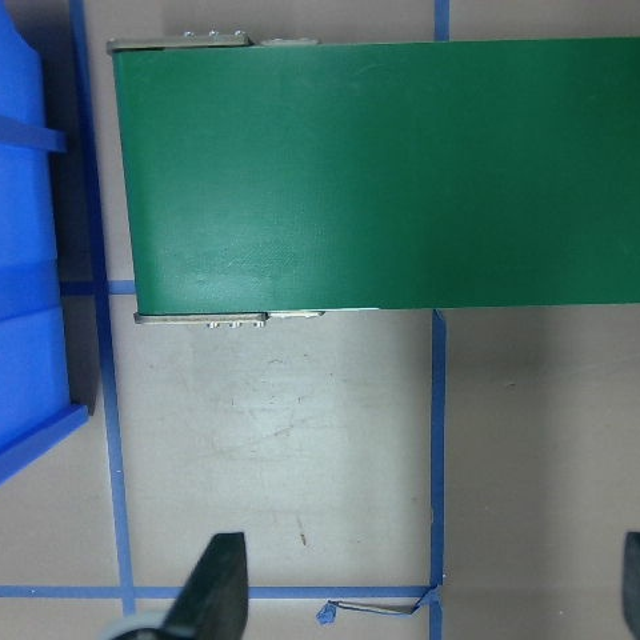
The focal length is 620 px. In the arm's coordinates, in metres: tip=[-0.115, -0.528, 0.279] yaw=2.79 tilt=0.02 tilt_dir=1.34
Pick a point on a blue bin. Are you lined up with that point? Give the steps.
Blue bin: pixel (18, 410)
Going straight down, the gripper lands at: (412, 350)
Gap right in the image ~ -0.248 m
Gap up in the image ~ -0.022 m
Image right, in the arm's axes = (cos(yaw), sin(yaw)) = (cos(2.79), sin(2.79)) = (-0.939, 0.344)
Image up, in the arm's axes = (-sin(yaw), cos(yaw)) = (-0.344, -0.939)
Move = gap right * image right + gap up * image up = -0.248 * (-0.939, 0.344) + (-0.022) * (-0.344, -0.939) = (0.240, -0.065) m
New position = tip + move = (-0.115, -0.528) + (0.240, -0.065) = (0.125, -0.593) m
Distance to move = sqrt(0.240**2 + (-0.065)**2) = 0.249 m
Lined up (within 0.02 m)? 0.249 >= 0.02, so no
